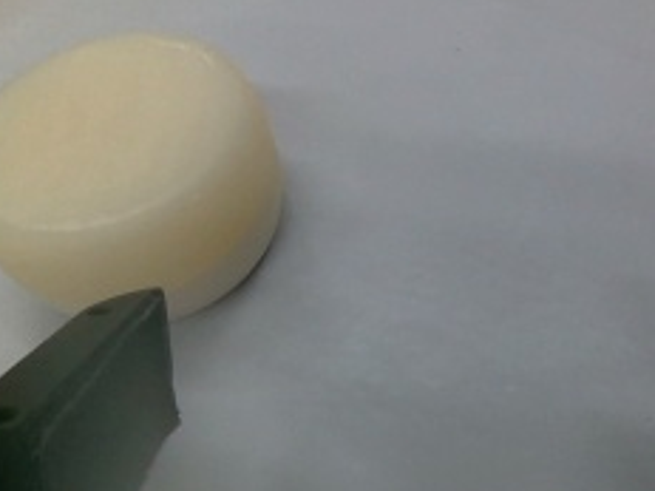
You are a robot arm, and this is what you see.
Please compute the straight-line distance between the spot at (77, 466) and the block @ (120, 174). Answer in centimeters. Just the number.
6.9
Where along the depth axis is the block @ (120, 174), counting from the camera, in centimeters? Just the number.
12.5
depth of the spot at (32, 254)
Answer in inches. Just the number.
4.9
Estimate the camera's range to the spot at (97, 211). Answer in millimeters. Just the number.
121
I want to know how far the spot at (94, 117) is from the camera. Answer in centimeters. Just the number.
13.5
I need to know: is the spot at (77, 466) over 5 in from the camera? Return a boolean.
False
